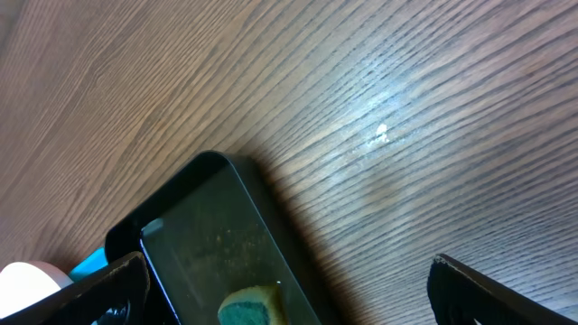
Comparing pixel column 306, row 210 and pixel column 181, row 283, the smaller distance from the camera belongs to pixel column 306, row 210.
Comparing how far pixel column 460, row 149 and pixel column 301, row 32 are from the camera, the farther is pixel column 301, row 32.
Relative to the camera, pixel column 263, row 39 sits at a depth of 9.3 inches.
